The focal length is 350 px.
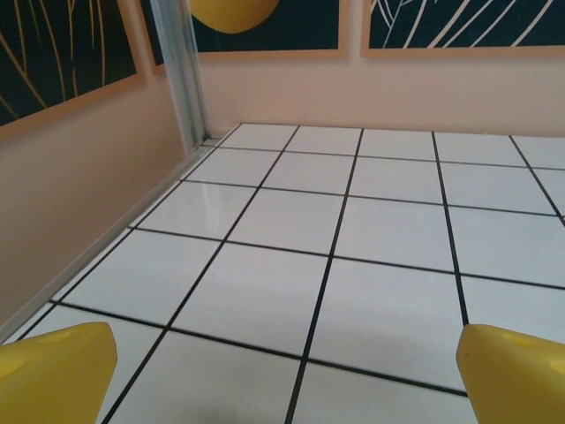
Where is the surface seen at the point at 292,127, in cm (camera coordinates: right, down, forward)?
(1.9, -13.7, 55.5)

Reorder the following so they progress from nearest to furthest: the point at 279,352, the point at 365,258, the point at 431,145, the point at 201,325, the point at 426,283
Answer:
the point at 279,352 → the point at 201,325 → the point at 426,283 → the point at 365,258 → the point at 431,145

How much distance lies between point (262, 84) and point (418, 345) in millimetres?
443

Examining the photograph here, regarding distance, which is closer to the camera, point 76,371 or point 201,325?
point 76,371

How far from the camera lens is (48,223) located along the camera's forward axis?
13.45 inches

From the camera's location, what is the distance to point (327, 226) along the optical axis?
13.08 inches

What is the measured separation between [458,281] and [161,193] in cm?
32.1

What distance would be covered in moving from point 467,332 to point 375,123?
0.477 m

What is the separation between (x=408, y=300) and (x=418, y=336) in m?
0.031

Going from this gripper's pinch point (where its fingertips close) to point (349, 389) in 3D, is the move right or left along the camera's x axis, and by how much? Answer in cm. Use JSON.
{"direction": "right", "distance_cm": 3.8}

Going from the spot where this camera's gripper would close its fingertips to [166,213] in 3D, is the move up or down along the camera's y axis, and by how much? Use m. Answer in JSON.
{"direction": "up", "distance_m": 0.035}

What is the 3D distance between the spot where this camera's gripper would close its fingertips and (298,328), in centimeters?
15.1

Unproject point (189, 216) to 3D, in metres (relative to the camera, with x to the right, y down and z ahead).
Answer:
(-0.095, 0.003, 0.362)

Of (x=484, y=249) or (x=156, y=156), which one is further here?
(x=156, y=156)

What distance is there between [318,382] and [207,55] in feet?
1.634

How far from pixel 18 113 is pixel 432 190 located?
41.1 cm

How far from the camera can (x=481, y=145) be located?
1.500 ft

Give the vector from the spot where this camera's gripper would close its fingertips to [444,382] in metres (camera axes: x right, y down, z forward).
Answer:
(0.093, 0.063, 0.107)

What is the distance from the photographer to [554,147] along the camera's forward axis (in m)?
0.441

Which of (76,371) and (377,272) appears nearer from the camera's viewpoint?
(76,371)

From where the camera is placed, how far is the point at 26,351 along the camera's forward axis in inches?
2.90

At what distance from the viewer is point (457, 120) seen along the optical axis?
1.620ft

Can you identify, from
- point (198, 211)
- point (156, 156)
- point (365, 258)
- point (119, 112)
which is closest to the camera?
point (365, 258)

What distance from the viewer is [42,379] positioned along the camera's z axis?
68mm

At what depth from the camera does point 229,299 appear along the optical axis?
264 mm

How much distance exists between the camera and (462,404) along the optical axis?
0.190 m

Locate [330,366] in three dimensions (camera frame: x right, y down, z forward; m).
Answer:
(0.031, 0.093, 0.213)
